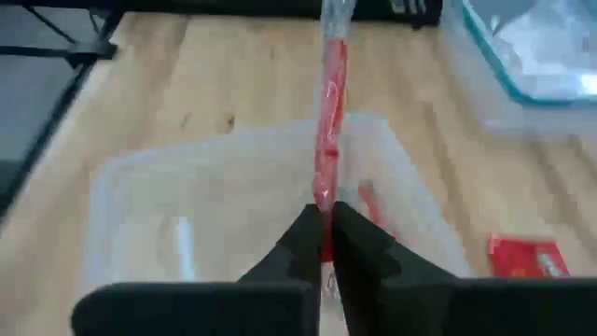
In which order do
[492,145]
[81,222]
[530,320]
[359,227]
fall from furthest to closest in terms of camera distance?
1. [492,145]
2. [81,222]
3. [359,227]
4. [530,320]

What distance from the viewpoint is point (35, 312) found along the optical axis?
0.699 feet

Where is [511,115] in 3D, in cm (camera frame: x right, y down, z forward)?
(25.2, -6.4, 35.4)

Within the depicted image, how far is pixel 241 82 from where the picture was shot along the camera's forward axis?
356 mm

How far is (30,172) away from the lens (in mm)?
275

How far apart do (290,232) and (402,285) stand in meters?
0.034

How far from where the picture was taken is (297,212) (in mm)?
267

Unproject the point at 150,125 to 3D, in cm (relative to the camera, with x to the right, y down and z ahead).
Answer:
(-15.4, -4.6, 31.3)

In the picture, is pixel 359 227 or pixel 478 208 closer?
pixel 359 227

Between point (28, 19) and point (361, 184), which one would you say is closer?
point (361, 184)

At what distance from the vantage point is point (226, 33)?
40.8 cm

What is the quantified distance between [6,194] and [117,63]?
0.185 meters

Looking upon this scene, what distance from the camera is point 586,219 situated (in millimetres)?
283

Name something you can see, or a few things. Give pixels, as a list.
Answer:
- flat red candy packet (328,112)

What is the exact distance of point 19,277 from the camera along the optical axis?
22.5 cm

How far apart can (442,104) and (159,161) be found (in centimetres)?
32.1

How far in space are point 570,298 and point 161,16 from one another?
50.4 centimetres

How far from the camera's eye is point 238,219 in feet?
0.855
